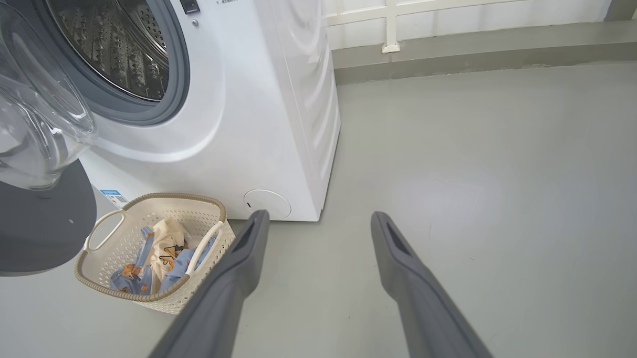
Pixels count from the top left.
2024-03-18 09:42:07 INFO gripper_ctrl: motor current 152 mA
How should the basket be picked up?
Lift it by its handles and keep it level so the clothes don't fall out.
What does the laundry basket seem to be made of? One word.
Plastic
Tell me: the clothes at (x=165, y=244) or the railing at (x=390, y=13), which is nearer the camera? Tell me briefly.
The closer one is the clothes.
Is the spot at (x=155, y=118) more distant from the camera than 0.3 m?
Yep
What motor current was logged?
The logged motor current was 152 mA.
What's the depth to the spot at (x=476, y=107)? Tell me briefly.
Roughly 0.787 m from the viewpoint.
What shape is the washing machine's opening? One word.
Round
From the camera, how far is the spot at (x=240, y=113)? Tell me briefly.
About 0.393 m from the camera.
